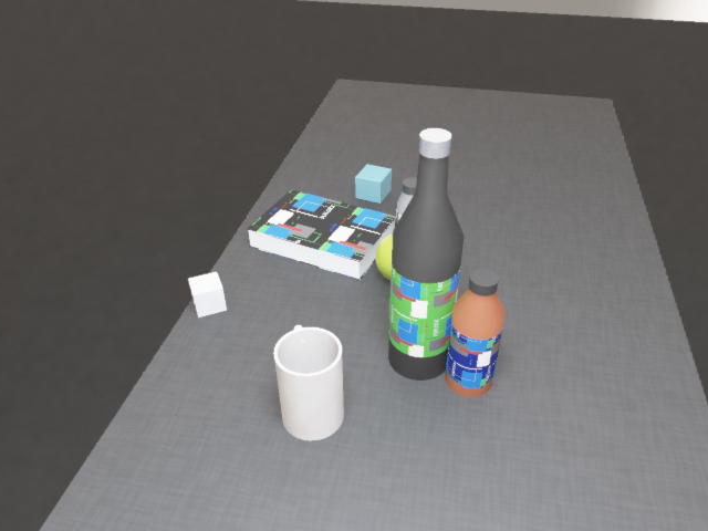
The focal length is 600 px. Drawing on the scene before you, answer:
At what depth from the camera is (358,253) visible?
0.873 m

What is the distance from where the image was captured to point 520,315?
0.812 metres

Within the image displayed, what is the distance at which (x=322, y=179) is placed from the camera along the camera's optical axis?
1.115 meters

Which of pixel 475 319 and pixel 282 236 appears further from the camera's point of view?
pixel 282 236

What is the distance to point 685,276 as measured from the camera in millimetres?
2065

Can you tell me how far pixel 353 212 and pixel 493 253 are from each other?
229 mm

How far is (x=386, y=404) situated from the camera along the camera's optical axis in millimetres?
695

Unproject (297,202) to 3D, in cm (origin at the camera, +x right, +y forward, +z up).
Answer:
(-9.3, 98.7, 10.2)

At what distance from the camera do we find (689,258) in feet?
7.038

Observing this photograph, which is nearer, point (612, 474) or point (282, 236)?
point (612, 474)

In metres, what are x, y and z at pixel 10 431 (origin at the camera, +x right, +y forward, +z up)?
(-0.893, 1.583, -0.433)

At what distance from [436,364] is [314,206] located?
37.7 cm

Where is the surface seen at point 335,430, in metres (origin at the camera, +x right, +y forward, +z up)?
(-0.020, 0.666, -0.183)

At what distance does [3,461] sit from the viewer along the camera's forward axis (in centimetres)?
151.1

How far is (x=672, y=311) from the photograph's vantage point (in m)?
0.816

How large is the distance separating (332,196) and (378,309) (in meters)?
0.310

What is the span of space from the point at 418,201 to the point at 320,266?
1.072ft

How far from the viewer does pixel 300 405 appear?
623 millimetres

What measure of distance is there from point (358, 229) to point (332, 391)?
0.353m

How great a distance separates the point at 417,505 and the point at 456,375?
157 millimetres
